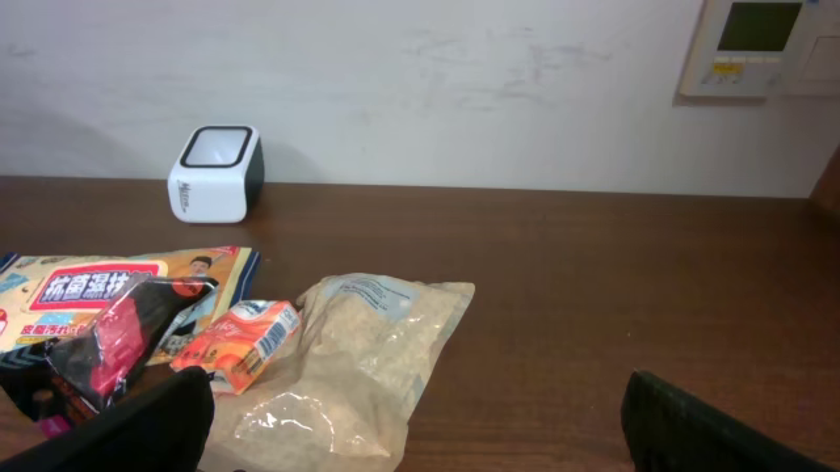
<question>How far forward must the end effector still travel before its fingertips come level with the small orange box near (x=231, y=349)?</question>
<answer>5.8 inches</answer>
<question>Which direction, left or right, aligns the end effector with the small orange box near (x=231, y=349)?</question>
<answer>left</answer>
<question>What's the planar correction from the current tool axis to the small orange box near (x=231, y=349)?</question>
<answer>4.7 inches left, 4.4 inches down</answer>
